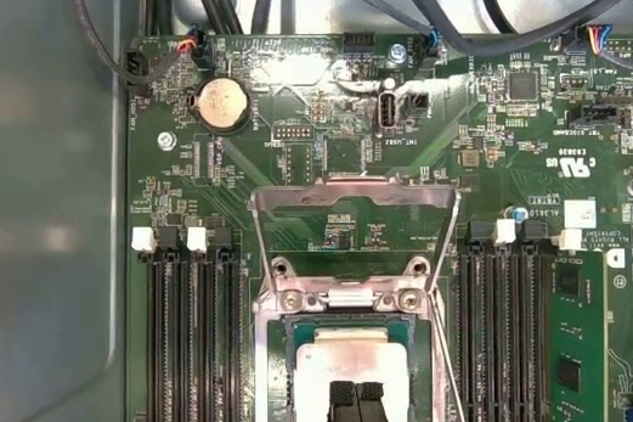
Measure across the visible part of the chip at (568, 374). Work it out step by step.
Real span ~ 1.1 cm
Edge pixels: (567, 389), (570, 358)
Span in pixels = sqrt((570 - 567)**2 + (389 - 358)**2) = 31 px
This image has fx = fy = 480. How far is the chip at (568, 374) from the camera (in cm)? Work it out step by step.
Depth = focal length * real span / span in pixels = 480 * 1.1 / 31 = 17.0 cm
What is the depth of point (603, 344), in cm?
15.9
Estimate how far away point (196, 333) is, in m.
0.191
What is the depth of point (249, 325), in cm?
19.1
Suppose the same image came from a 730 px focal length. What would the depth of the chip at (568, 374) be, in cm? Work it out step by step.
Depth = focal length * real span / span in pixels = 730 * 1.1 / 31 = 25.9 cm
